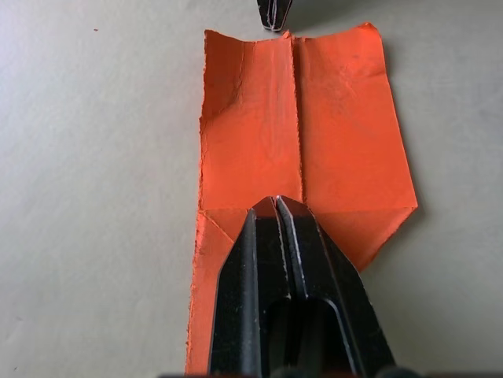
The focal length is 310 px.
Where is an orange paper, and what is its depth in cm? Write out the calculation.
Location: (299, 125)
Edge pixels: (200, 193), (416, 206)
Apparent size = sqrt((416 - 200)^2 + (206 - 193)^2) = 216 px
Real size ≈ 7.3 cm
Depth = focal length * real size / apparent size = 310 * 7.3 / 216 = 10.5 cm
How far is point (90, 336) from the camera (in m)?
0.10
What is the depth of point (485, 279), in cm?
8.9
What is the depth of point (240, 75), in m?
0.13
